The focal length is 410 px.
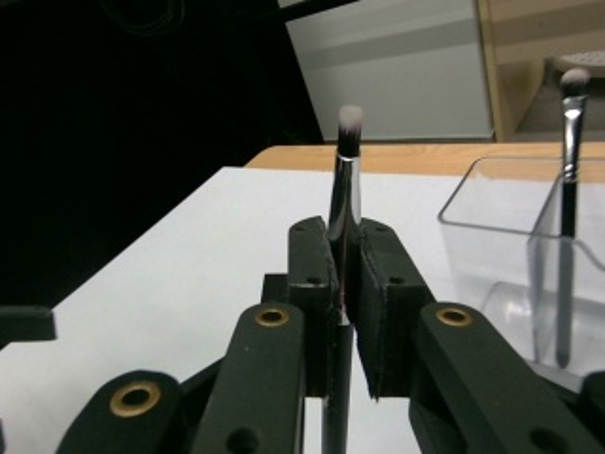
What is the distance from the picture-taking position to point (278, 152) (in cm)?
66.9

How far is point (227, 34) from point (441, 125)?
83.9 centimetres

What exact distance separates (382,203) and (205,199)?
0.276 meters

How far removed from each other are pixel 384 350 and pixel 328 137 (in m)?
1.844

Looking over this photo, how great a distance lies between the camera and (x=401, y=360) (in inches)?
3.13

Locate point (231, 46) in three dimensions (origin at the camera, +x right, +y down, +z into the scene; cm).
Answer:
(-25.4, -64.7, 146.5)

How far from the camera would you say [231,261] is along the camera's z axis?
0.433m

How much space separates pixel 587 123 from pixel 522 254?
1.542 metres

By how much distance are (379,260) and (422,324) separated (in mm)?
19

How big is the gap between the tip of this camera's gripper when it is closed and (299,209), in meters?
0.357

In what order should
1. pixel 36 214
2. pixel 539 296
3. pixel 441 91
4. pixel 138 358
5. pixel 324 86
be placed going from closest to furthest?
pixel 539 296 < pixel 138 358 < pixel 36 214 < pixel 441 91 < pixel 324 86

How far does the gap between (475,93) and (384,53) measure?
346mm

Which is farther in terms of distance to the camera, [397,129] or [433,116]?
[397,129]

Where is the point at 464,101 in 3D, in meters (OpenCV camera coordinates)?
(0.558, -0.435, 1.416)

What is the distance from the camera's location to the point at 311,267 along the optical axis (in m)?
0.085

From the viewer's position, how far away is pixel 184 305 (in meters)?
0.403

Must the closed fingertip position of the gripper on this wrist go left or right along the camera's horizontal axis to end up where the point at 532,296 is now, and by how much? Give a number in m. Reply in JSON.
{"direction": "right", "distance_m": 0.104}

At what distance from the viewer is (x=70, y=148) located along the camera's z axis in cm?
118.6

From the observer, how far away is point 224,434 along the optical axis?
4.7cm

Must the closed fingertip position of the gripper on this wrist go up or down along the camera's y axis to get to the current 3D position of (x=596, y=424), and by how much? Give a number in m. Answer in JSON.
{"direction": "down", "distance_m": 0.019}

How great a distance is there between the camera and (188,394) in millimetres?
61

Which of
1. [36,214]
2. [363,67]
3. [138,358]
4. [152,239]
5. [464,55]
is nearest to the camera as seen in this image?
[138,358]

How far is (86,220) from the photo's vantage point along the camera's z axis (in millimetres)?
1237

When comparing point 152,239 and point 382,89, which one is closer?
point 152,239

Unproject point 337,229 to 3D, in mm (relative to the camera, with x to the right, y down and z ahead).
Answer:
(8, 1, 95)

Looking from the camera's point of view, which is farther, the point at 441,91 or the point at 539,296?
the point at 441,91

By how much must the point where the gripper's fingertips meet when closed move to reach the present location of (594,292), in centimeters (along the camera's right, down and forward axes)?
(11.8, 2.2, 6.5)
